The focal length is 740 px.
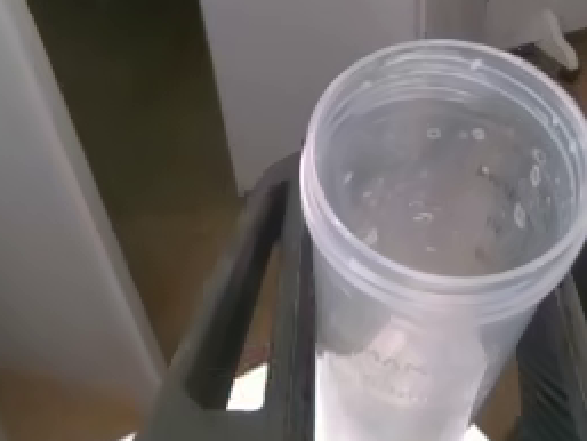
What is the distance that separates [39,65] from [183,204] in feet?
2.563

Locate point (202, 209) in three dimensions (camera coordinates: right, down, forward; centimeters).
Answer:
(-19.2, -2.5, 161.2)

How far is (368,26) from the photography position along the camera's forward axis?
4.541 feet

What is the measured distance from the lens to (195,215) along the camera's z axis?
160.2 cm

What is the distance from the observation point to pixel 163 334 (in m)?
1.380

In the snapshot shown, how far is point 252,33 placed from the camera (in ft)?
4.368

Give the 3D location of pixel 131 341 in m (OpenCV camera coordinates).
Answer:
(-0.246, 0.186, 1.164)

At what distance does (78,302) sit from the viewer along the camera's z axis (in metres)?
1.118

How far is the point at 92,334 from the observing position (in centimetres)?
116.9

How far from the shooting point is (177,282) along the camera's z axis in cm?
147.1

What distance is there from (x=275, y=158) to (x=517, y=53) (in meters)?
0.758

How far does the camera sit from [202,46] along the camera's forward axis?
2085 mm

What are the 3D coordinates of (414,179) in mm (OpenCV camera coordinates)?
(20, -7, 119)

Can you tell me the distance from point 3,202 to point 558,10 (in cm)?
143.9

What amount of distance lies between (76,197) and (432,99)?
0.902 meters

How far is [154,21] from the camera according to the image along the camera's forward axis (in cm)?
221.2
